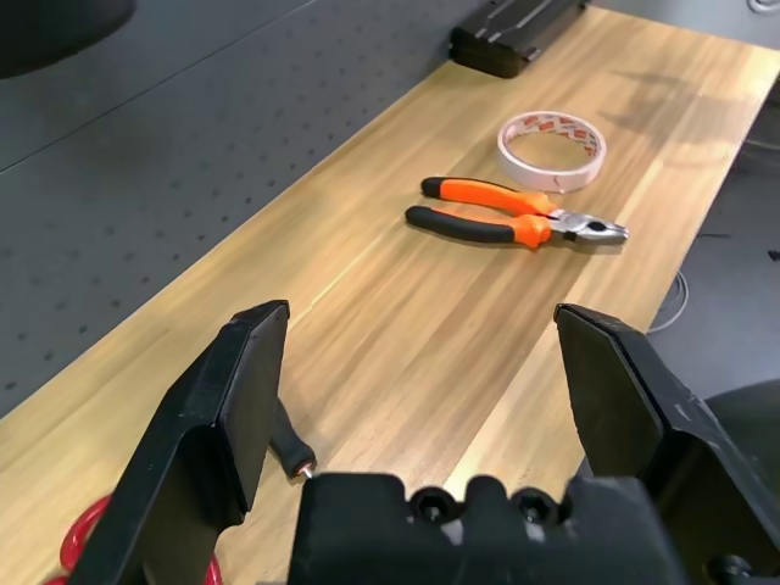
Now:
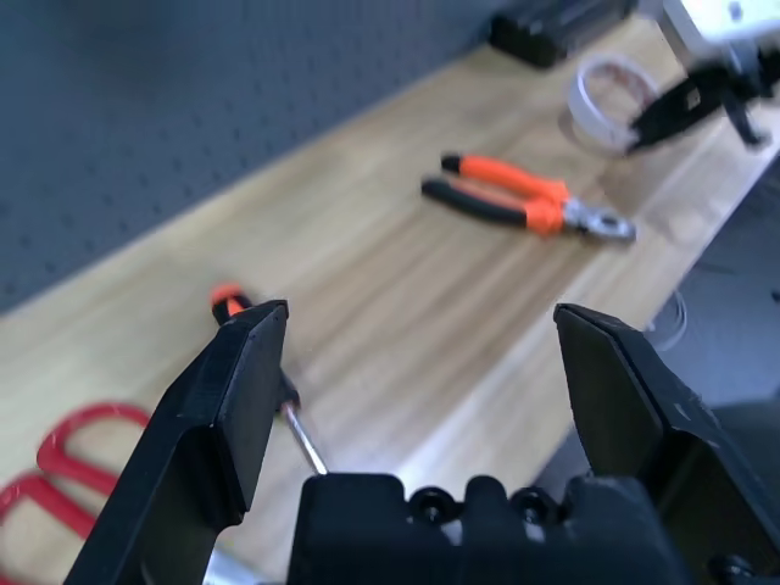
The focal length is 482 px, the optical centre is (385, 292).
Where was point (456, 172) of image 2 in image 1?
[437, 197]
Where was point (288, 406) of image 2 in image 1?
[304, 466]
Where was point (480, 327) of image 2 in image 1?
[484, 352]
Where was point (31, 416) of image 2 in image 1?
[46, 513]
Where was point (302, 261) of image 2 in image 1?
[298, 310]
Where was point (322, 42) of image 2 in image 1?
[286, 89]
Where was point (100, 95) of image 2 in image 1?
[73, 182]
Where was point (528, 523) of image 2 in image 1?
on the gripper
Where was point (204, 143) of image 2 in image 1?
[183, 207]
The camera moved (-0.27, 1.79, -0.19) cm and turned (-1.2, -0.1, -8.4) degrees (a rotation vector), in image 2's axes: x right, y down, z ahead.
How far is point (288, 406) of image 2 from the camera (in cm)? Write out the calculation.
In image 1: (304, 466)
Lens distortion: small
Corrected for the turn = (304, 466) rotated by (1.2, 0.1, 8.4) degrees = (282, 441)
Parallax in y = 441 - 406 = 35 px
Pixels from centre = 441 - 292 = 149 px
Depth = (focal length * move down - pixels from centre * move ahead) / parallax = (482 * 1.79 - 149 * (-0.19)) / 35 = (862.78 - (-28.31)) / 35 = 891.09 / 35 = 25.5 cm
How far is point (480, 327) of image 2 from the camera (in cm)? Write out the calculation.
In image 1: (484, 352)
Lens distortion: small
Corrected for the turn = (484, 352) rotated by (1.2, 0.1, 8.4) degrees = (476, 356)
Parallax in y = 356 - 327 = 29 px
Pixels from centre = 356 - 292 = 64 px
Depth = (focal length * move down - pixels from centre * move ahead) / parallax = (482 * 1.79 - 64 * (-0.19)) / 29 = (862.78 - (-12.16)) / 29 = 874.94 / 29 = 30.2 cm
